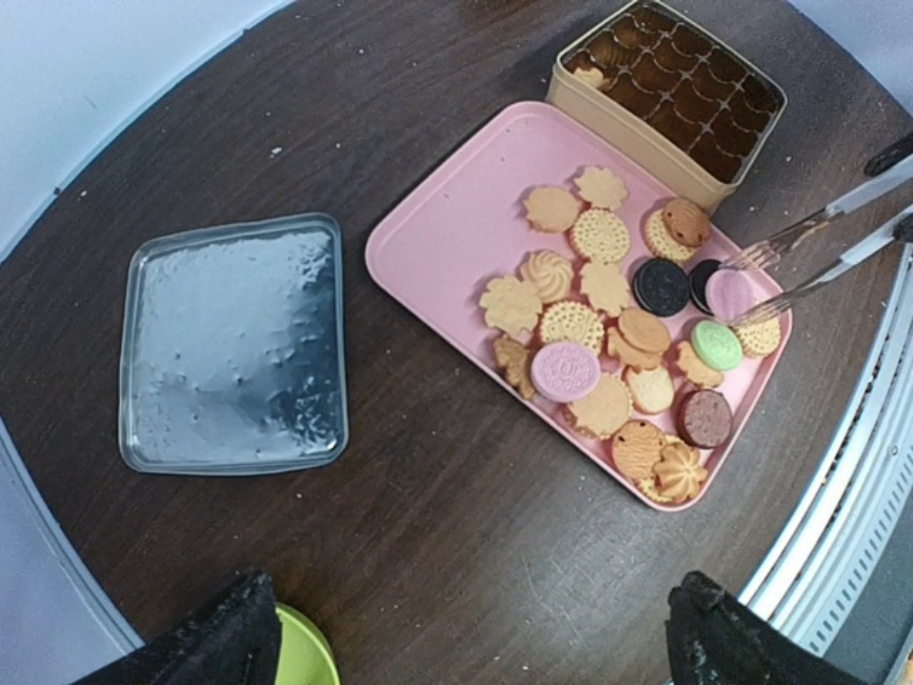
A person facing toward the camera: which side of the pink cookie at (565, 371) is the dark red cookie at (705, 414) on for them, right or left?
[A] right
[B] left
Answer: B
If the pink cookie at (565, 371) should be pushed away from the dark red cookie at (705, 414), do the fingers go on its left or right side in the camera image?
[A] right
[B] left
Answer: A
